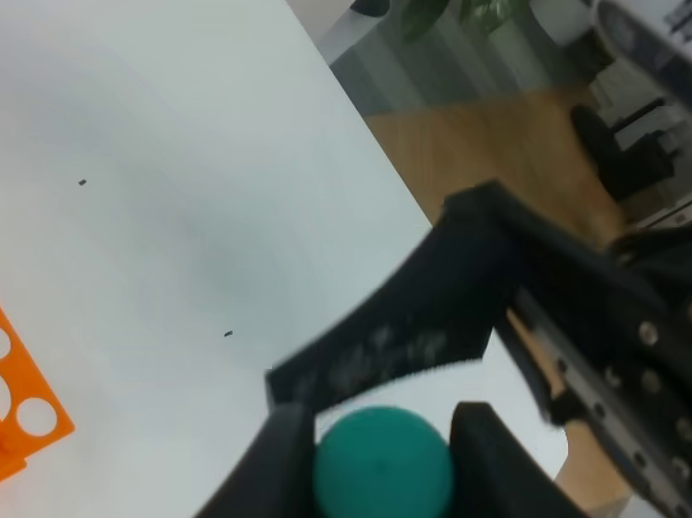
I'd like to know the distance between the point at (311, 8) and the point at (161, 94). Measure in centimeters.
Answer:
56.3 cm
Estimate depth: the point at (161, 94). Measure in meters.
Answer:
0.494 m
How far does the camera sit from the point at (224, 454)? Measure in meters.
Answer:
0.398 m
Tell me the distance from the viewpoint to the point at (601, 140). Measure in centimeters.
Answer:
341.2 cm
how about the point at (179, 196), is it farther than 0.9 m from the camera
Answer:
no
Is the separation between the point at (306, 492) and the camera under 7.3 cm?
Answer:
no
